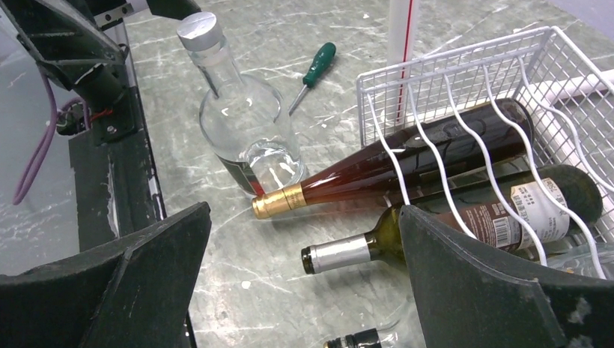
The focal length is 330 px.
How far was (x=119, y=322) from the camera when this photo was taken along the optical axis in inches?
3.33

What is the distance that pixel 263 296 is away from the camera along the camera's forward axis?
14.75 inches

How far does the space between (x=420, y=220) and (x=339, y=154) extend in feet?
1.107

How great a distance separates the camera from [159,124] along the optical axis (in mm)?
541

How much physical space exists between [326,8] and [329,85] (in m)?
0.205

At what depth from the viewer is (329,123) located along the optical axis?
48.4cm

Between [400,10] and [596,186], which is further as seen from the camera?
[596,186]

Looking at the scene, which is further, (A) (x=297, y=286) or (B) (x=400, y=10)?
(A) (x=297, y=286)

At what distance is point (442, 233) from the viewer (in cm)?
10.2

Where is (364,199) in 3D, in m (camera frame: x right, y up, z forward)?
(0.074, -0.032, 0.415)

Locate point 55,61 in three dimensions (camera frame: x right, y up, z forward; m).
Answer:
(-0.214, 0.096, 0.278)

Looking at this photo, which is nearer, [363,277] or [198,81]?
[363,277]

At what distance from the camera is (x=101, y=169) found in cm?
50.6

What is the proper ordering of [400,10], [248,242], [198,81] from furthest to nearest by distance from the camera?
[198,81] → [248,242] → [400,10]

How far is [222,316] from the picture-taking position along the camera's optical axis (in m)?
0.371

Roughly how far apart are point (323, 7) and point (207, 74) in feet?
1.444

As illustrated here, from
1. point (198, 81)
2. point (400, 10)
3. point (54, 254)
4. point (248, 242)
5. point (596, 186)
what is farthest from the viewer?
point (198, 81)

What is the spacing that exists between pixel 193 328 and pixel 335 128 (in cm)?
31.4

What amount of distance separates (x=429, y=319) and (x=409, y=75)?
27.5cm

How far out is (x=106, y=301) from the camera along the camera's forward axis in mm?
80

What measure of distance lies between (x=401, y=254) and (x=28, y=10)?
0.378m

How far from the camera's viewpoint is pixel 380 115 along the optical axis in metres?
0.419

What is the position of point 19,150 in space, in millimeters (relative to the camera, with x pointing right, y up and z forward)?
(-492, 40, 561)
